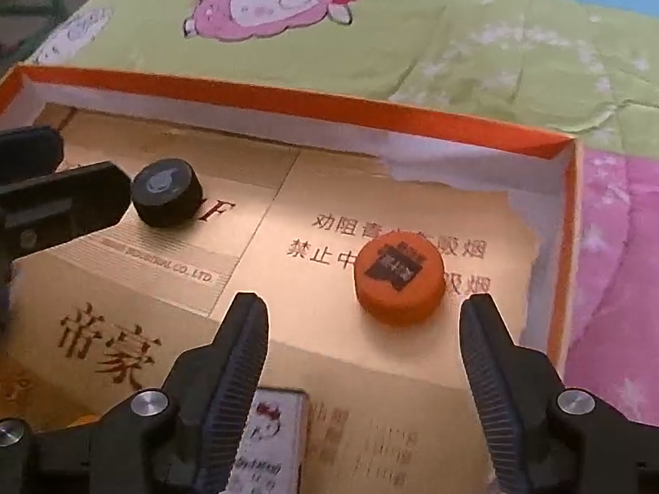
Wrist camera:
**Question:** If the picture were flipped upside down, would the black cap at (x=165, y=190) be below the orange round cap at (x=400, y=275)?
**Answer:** yes

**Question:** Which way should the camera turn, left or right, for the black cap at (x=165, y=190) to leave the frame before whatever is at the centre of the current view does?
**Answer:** right

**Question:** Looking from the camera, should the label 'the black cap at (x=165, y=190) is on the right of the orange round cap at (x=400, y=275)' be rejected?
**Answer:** yes

